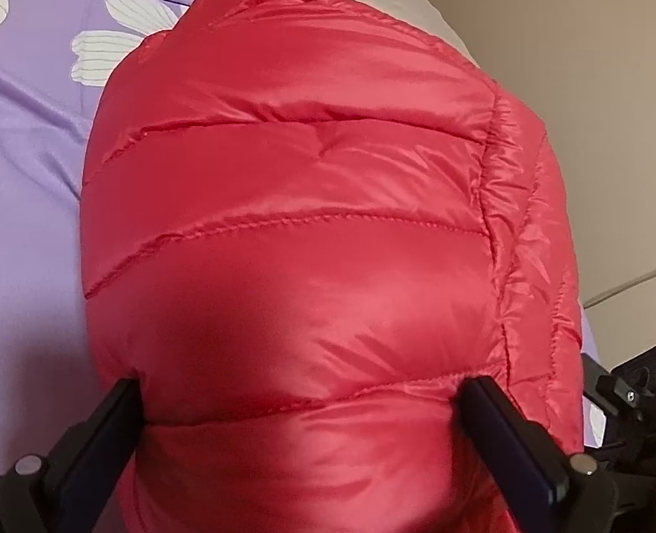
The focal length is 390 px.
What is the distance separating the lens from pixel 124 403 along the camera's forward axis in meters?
0.089

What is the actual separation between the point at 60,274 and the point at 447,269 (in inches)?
6.69

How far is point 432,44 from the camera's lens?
126 millimetres

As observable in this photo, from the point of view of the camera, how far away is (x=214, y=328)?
3.50 inches

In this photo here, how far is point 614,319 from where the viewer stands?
777mm

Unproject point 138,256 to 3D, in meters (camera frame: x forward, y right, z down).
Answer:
(0.102, -0.054, -0.003)

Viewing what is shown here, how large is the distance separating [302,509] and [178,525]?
1.57 inches

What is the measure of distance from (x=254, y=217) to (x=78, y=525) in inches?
3.41

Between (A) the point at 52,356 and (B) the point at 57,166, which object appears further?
(B) the point at 57,166

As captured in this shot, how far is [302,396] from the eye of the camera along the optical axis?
8.4 cm

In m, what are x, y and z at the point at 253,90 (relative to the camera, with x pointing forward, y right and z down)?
(0.107, -0.022, -0.053)

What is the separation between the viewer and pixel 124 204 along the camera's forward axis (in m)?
0.109

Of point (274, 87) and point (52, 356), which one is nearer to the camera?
point (274, 87)

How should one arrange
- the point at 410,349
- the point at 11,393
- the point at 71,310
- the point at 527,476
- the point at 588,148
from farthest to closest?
the point at 588,148
the point at 71,310
the point at 11,393
the point at 410,349
the point at 527,476

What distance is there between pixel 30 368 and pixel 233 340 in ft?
0.393

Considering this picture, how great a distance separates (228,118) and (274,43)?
3.3cm

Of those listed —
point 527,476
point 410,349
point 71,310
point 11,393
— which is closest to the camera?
point 527,476

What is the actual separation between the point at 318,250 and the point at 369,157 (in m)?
0.032

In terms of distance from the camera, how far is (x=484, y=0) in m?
1.019

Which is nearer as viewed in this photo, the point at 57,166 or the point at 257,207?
the point at 257,207

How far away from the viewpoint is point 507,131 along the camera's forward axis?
0.432 ft

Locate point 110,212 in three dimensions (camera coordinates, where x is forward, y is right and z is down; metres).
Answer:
(0.112, -0.071, -0.018)

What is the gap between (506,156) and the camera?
0.426ft
